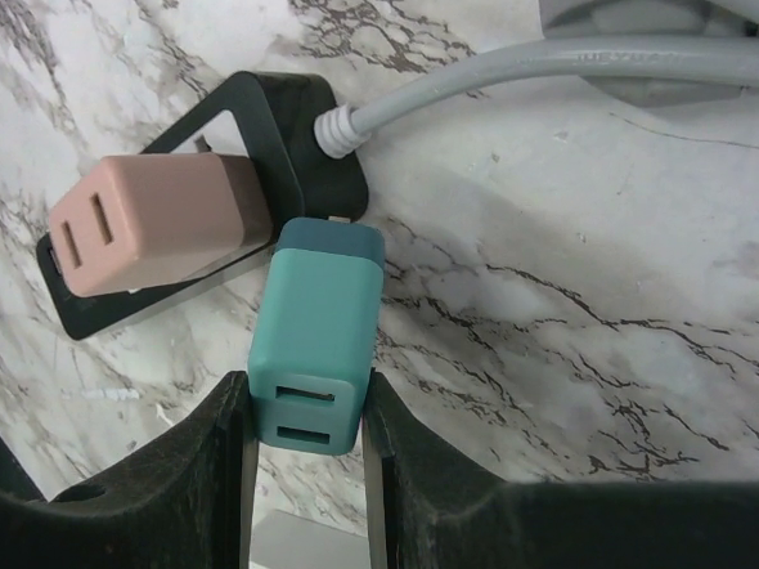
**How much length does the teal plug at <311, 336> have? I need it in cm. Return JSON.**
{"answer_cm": 5.5}

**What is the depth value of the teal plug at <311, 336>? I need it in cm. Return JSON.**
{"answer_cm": 11.9}

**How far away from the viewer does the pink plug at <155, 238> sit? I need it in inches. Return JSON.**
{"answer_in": 5.1}

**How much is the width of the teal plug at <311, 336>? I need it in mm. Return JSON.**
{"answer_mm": 26}

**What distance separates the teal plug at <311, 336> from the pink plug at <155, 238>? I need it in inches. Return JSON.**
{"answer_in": 1.7}

